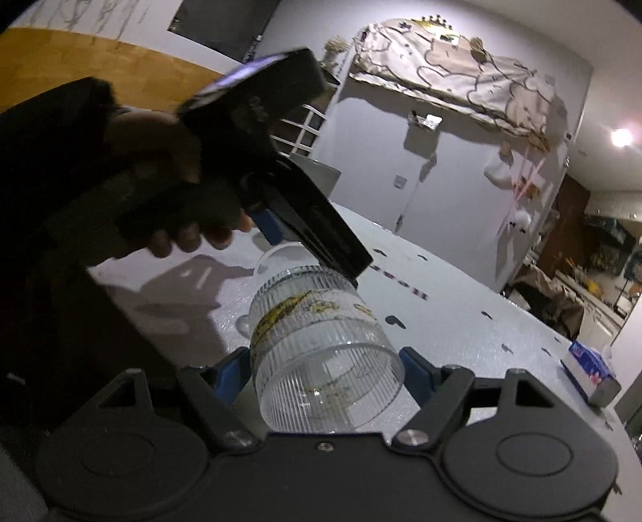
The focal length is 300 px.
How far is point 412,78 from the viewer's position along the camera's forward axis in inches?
43.58

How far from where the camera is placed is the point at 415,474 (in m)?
0.046

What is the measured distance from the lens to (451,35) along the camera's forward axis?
986 millimetres

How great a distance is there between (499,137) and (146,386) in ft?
4.728

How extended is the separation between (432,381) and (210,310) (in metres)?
0.171

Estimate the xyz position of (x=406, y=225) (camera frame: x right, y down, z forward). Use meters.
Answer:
(0.361, -0.246, 1.335)

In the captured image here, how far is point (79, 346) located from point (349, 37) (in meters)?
1.692

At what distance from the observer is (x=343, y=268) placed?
172 millimetres

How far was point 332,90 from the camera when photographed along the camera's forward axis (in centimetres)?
126.2

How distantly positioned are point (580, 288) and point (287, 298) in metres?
2.994

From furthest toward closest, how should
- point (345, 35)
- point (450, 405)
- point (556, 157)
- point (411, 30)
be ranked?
point (345, 35)
point (411, 30)
point (556, 157)
point (450, 405)

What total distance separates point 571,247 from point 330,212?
3708 mm

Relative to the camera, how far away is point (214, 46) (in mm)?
1132

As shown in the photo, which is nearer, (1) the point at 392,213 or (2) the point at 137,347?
(2) the point at 137,347

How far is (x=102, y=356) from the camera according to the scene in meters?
0.130

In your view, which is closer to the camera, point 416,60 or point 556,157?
point 556,157

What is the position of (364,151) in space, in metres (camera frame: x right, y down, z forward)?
(0.174, -0.608, 1.326)

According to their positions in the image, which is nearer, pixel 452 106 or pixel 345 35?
pixel 452 106

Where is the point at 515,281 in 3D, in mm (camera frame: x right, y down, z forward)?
(861, 11, 1180)

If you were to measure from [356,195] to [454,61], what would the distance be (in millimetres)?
840

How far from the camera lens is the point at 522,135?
3.247 feet

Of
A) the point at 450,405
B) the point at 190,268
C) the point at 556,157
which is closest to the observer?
the point at 450,405

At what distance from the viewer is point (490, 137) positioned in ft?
3.541
